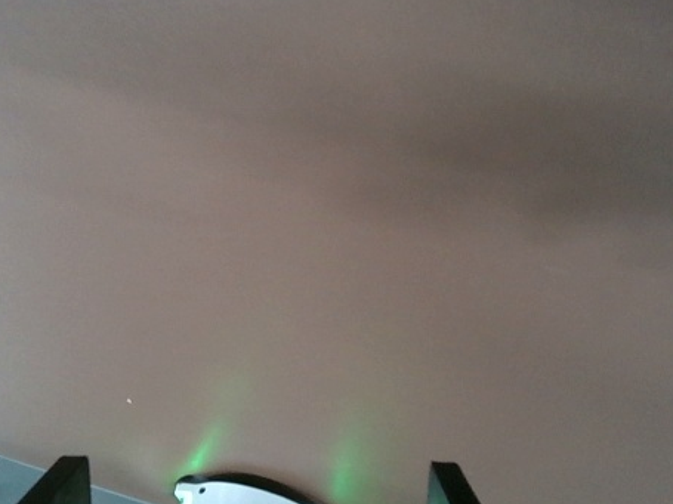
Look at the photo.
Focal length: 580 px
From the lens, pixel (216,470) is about 550 millimeters away.
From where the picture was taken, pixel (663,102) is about 186 millimeters away.
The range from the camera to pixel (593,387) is 307 millimeters.
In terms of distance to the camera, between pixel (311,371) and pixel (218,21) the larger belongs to pixel (311,371).
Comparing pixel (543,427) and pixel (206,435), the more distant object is pixel (206,435).
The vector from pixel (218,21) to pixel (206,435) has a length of 382 millimeters.
